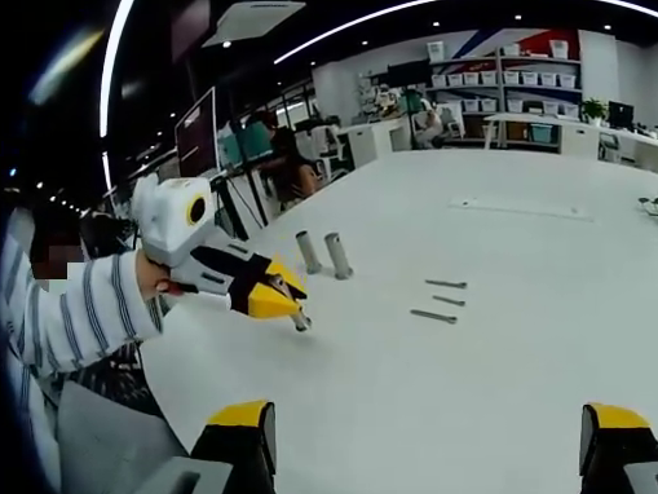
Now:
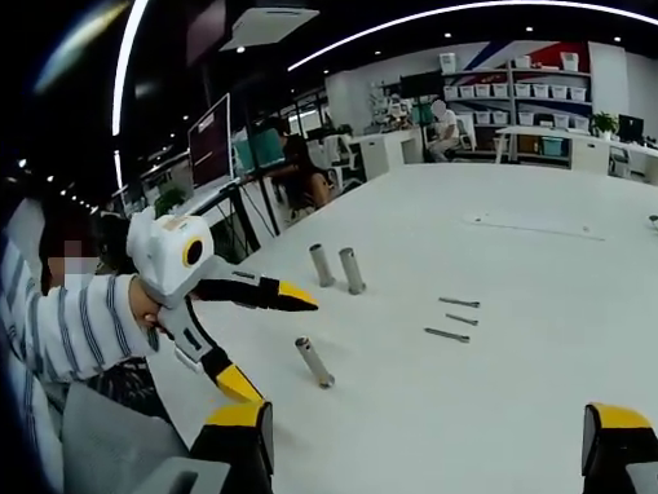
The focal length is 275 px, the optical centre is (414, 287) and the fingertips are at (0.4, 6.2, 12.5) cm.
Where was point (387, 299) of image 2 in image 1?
[374, 283]
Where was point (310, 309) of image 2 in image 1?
[300, 298]
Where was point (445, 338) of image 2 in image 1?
[432, 319]
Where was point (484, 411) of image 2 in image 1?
[473, 394]
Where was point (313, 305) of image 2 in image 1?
[302, 293]
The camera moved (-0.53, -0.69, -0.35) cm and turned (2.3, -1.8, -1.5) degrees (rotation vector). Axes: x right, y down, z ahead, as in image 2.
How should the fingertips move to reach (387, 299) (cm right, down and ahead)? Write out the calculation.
Match in image 1: (374, 283)
Lens distortion: small
Corrected for the turn = (374, 283) rotated by (-2.3, 1.8, 1.5) degrees = (383, 293)
Parallax in y = 293 − 299 = -6 px, too small to triangulate
Depth by eye ≈ 36.4 cm
Right of the camera = (x − centre x) × depth ÷ focal length = (387 − 414) × 36.4 ÷ 275 = -3.6 cm
Down from the camera = (y − centre y) × depth ÷ focal length = (299 − 287) × 36.4 ÷ 275 = 1.6 cm
From the fingertips = (right, down, depth) − fingertips = (-3.6, 1.6, 36.4) − (0.4, 6.2, 12.5) = (-4.0, -4.6, 23.9) cm
Would the fingertips close on that exact spot? no
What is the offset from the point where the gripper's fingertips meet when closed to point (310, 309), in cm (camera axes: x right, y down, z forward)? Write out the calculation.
Match in image 1: (300, 298)
Lens distortion: small
Corrected for the turn = (300, 298) rotated by (-2.3, 1.8, 1.5) degrees = (309, 306)
Parallax in y = 306 − 309 = -3 px, too small to triangulate
Depth by eye ≈ 28.1 cm
Right of the camera ≈ -11.2 cm
Down from the camera ≈ 2.4 cm
From the fingertips = (right, down, depth) − fingertips = (-11.2, 2.4, 28.1) − (0.4, 6.2, 12.5) = (-11.6, -3.8, 15.6) cm
Would the fingertips close on that exact spot? no
